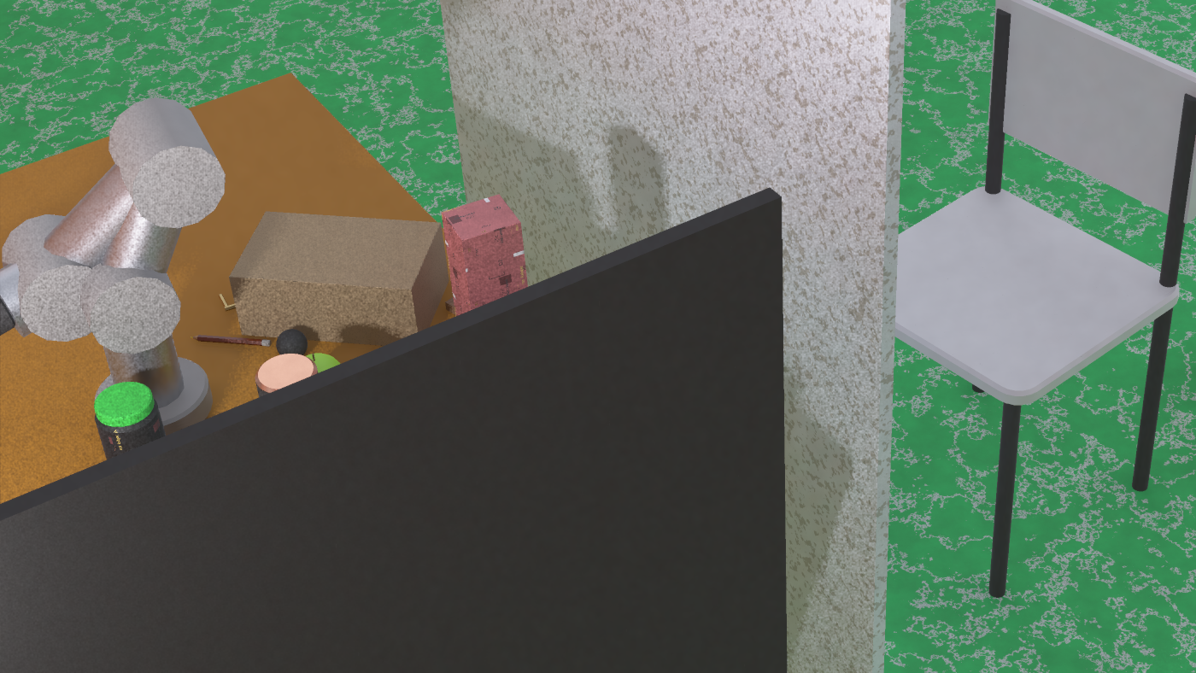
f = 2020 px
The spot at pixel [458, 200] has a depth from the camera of 4.47m.
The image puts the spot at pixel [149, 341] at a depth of 2.39m.
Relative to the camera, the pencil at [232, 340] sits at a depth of 2.61m.
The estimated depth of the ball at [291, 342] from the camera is 2.56m.
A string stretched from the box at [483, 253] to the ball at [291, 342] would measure 0.29m.
